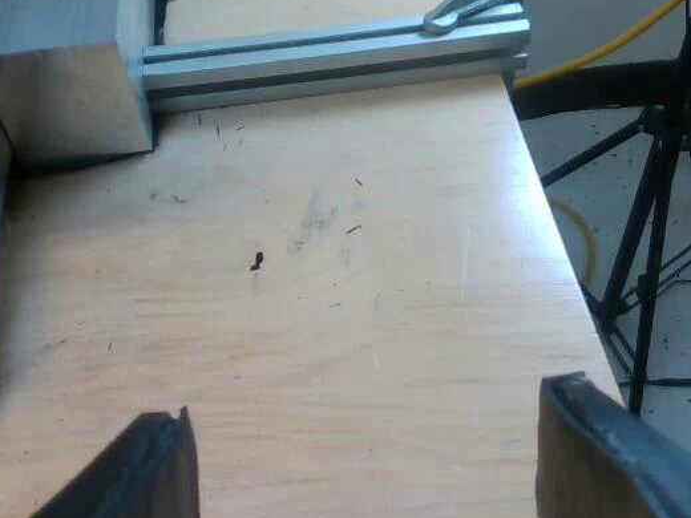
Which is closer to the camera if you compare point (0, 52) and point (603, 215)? point (0, 52)
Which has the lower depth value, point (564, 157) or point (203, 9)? point (203, 9)
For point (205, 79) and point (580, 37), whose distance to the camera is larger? point (580, 37)
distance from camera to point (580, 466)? about 102 millimetres
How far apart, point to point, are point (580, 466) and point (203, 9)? about 545 millimetres
